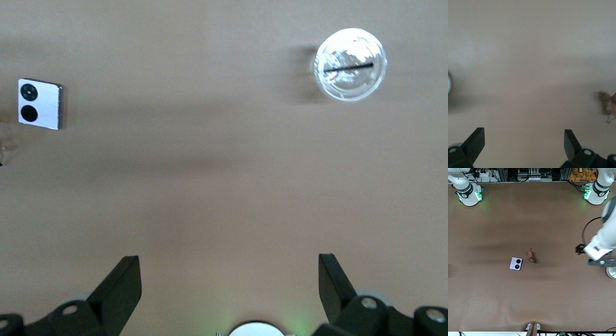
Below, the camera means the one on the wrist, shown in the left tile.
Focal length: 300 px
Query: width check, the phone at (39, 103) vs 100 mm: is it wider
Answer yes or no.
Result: no
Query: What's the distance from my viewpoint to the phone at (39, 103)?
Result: roughly 561 mm
